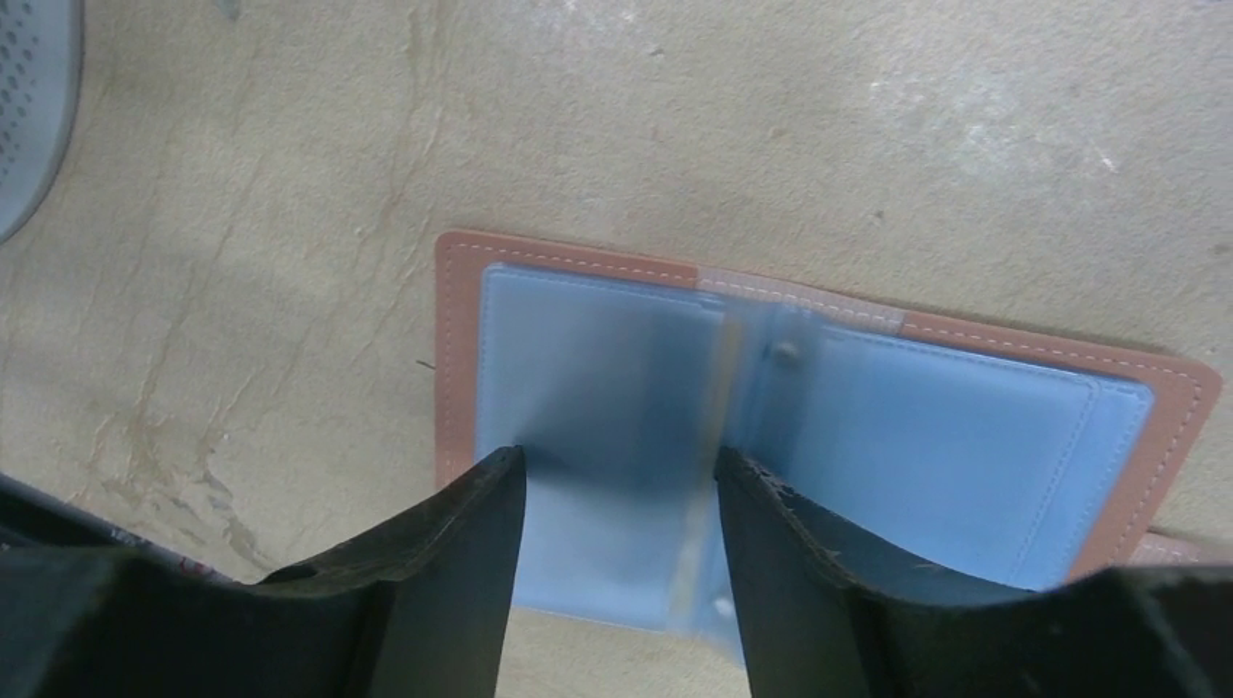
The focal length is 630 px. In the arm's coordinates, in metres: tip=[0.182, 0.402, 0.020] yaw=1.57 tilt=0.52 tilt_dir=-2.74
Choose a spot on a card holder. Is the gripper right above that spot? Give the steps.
Card holder: pixel (957, 447)
Spot straight below the gripper: (627, 455)
Gap right in the picture ~ 0.073 m
Gap up in the picture ~ 0.010 m
Picture right, in the arm's axes = (cos(yaw), sin(yaw)) = (cos(1.57), sin(1.57)) = (0.001, 1.000)
Picture up, in the arm's axes = (-sin(yaw), cos(yaw)) = (-1.000, 0.001)
Move = gap right * picture right + gap up * picture up = 0.073 * (0.001, 1.000) + 0.010 * (-1.000, 0.001) = (-0.010, 0.073) m
Goal = tip + move = (0.182, 0.402) + (-0.010, 0.073) = (0.172, 0.475) m
Distance to move = sqrt((-0.010)**2 + 0.073**2) = 0.074 m
Lined up (within 0.02 m)? 0.074 >= 0.02, so no
